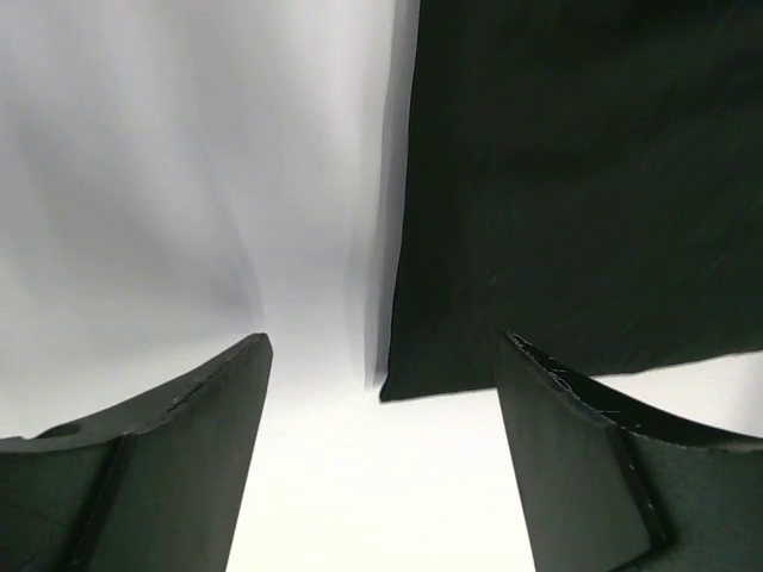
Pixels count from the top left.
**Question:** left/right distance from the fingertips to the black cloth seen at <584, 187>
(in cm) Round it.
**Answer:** Right: 8 cm

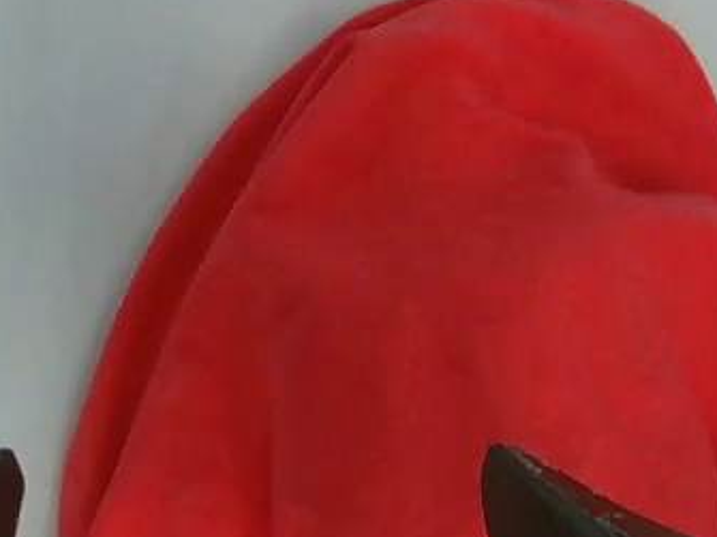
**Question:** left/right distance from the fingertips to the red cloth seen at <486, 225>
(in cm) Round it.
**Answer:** Right: 6 cm

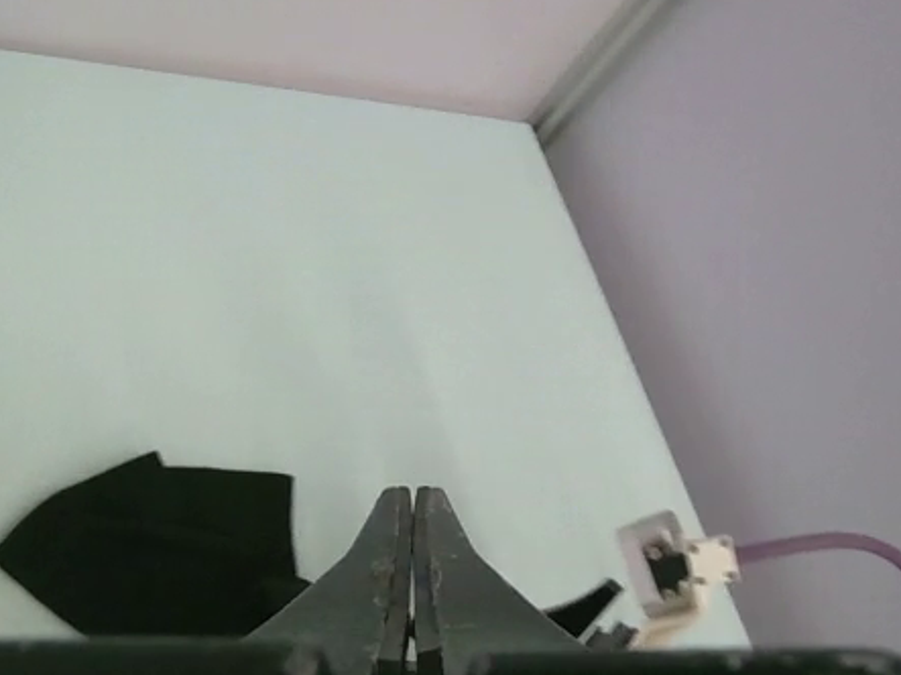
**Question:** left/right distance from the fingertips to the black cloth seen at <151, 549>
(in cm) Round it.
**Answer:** Left: 15 cm

